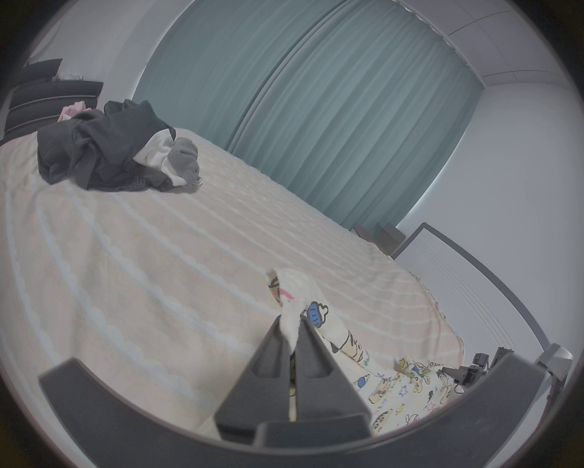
Pixel (302, 225) is at a depth of 66.6 centimetres.
Looking through the camera, pixel (159, 291) is about 16.0 centimetres away.
Comparing pixel (415, 338) and pixel (389, 199), the more distant object is pixel (389, 199).
Of pixel (306, 150) and pixel (312, 272), the shallower in depth is pixel (312, 272).
From the lens, pixel (288, 167) is about 127.8 centimetres away.
